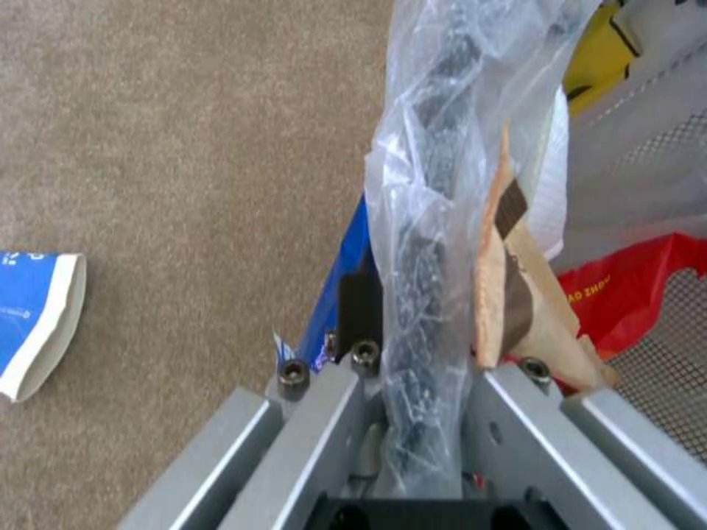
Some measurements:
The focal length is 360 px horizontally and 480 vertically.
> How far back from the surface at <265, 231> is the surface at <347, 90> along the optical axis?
~65 millimetres
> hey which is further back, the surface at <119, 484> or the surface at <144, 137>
the surface at <144, 137>
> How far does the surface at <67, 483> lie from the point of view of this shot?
~349 millimetres
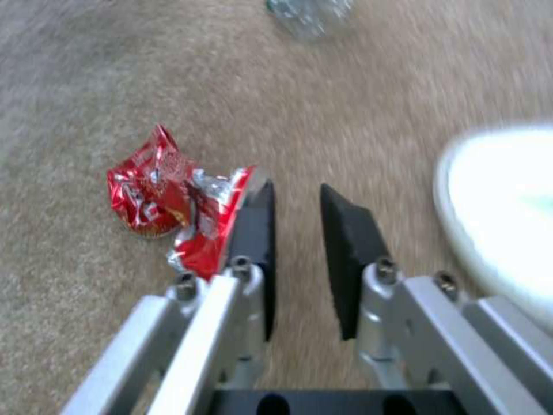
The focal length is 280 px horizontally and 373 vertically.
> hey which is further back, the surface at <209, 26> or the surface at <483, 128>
the surface at <209, 26>
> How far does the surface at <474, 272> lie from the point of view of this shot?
~160 millimetres
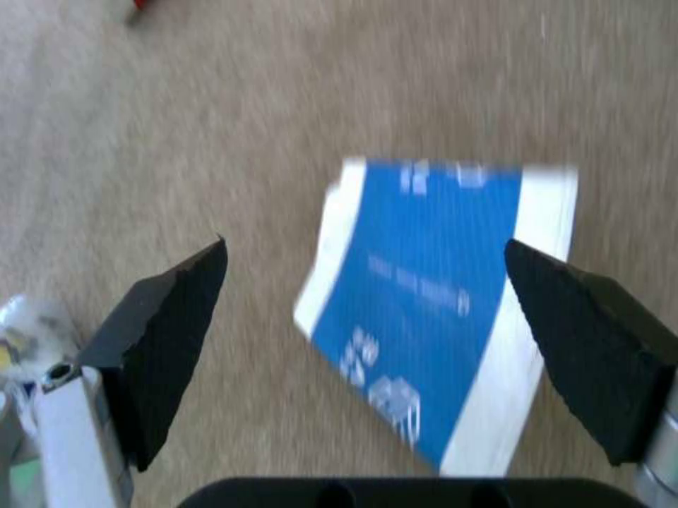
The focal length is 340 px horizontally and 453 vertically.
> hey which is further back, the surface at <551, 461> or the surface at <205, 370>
the surface at <205, 370>
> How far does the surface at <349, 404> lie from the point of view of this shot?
~282 millimetres
